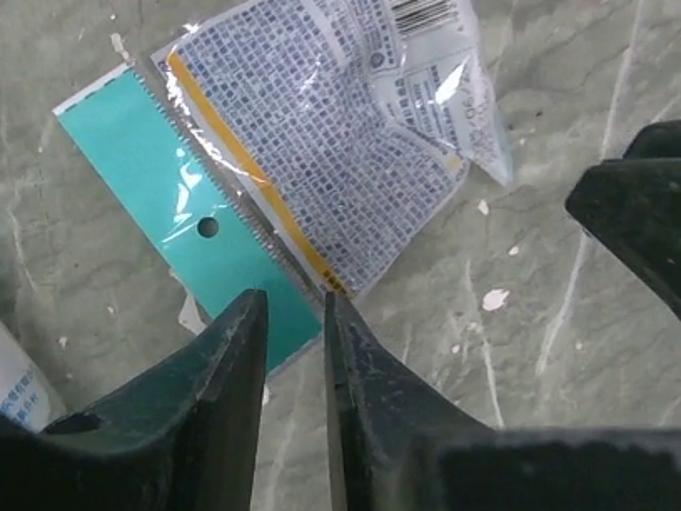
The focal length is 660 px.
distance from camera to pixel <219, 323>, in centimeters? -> Close to 11.9cm.
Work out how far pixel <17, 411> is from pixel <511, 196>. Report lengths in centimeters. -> Roughly 13.5cm in a straight line.
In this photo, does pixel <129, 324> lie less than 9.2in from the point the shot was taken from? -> yes
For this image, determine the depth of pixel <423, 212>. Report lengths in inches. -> About 6.3in from the camera.
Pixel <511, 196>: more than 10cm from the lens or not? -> yes
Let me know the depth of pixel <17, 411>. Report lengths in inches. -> The depth is 5.2in.
